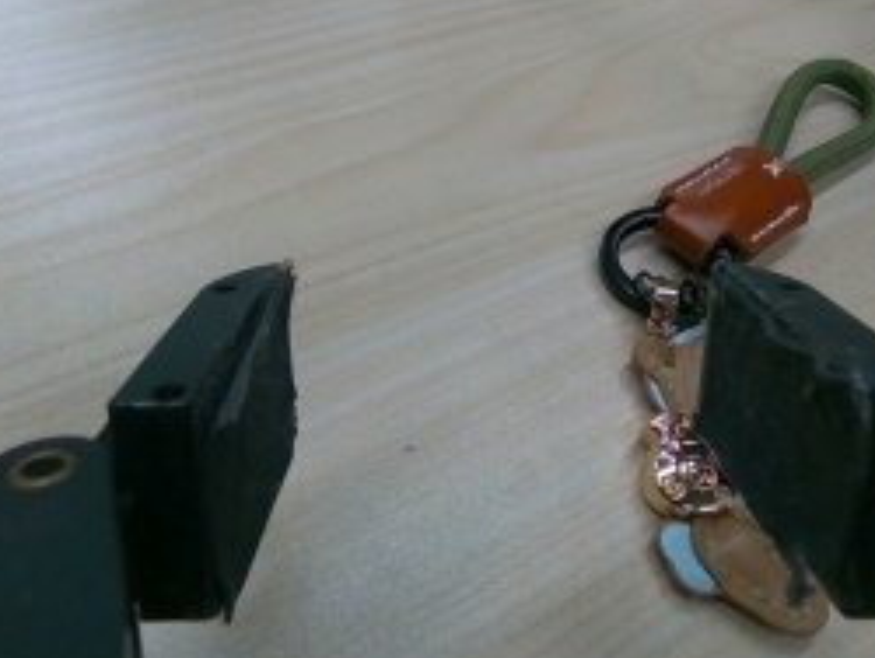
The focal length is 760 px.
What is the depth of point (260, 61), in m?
0.20
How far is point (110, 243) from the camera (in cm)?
15.4
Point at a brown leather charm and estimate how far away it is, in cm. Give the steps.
Location: (740, 201)
Opposite edges: (708, 166), (758, 254)
Size in the image = sqrt((758 - 708)^2 + (254 - 166)^2) = 101 px
Real size: about 2.3 cm
Depth = focal length * real size / size in the image = 760 * 2.3 / 101 = 17.3 cm
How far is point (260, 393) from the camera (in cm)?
8.3
